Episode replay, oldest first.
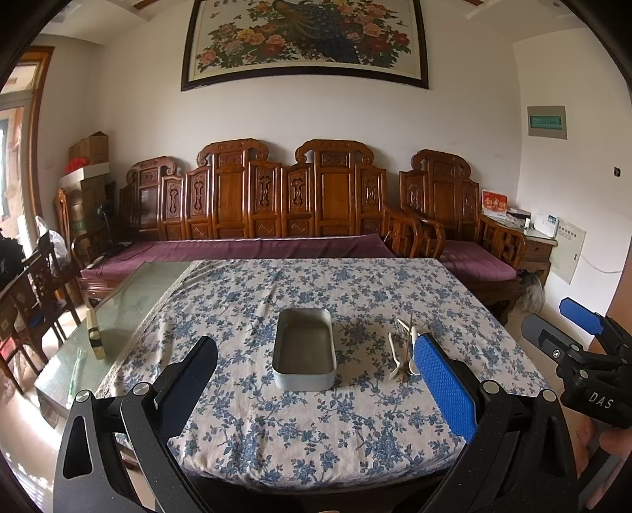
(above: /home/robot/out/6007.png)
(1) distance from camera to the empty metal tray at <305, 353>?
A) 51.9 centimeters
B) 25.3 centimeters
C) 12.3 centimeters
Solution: A) 51.9 centimeters
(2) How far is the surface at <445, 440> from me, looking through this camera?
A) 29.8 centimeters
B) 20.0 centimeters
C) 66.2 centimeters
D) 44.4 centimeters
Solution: A) 29.8 centimeters
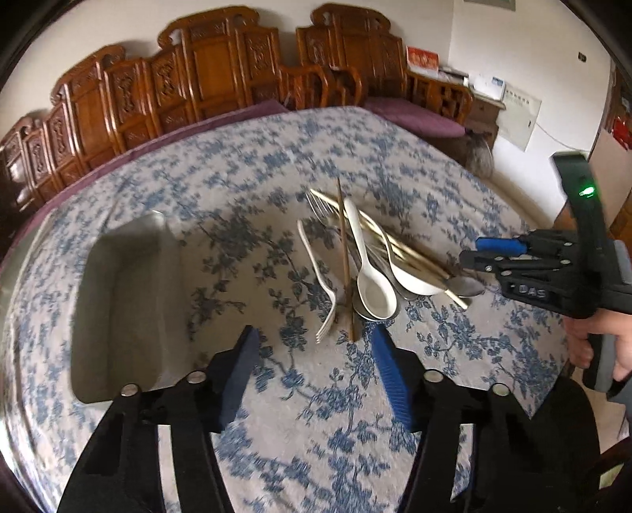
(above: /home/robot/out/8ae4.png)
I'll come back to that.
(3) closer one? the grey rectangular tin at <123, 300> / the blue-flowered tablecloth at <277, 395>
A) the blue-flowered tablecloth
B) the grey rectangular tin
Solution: A) the blue-flowered tablecloth
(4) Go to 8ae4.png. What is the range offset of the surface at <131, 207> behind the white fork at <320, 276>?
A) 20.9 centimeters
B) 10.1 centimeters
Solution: B) 10.1 centimeters
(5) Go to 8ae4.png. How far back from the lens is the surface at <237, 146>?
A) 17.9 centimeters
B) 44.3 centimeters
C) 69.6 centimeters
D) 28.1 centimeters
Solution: B) 44.3 centimeters
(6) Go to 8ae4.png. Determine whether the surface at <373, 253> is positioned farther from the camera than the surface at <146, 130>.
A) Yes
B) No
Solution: B) No
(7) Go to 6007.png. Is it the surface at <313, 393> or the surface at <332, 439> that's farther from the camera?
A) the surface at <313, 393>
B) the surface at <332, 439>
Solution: A) the surface at <313, 393>
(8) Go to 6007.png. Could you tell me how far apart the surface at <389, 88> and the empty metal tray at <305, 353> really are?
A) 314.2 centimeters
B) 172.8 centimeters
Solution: B) 172.8 centimeters
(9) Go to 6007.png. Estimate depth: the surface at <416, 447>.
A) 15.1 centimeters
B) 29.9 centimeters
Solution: B) 29.9 centimeters
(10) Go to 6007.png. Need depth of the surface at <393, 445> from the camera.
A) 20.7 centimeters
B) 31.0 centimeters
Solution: B) 31.0 centimeters
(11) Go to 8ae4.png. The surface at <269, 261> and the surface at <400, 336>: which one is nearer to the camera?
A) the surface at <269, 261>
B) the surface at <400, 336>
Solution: B) the surface at <400, 336>
